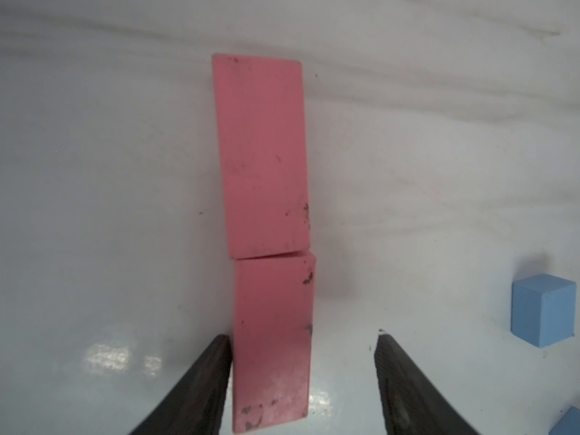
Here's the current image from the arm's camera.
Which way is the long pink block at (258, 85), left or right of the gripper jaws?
left

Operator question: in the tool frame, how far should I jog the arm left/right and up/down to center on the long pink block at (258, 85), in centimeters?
left: 1, then up: 9

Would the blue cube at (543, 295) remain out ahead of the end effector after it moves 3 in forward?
no

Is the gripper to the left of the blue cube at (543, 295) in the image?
yes

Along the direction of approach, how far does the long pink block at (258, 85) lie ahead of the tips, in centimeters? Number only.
2

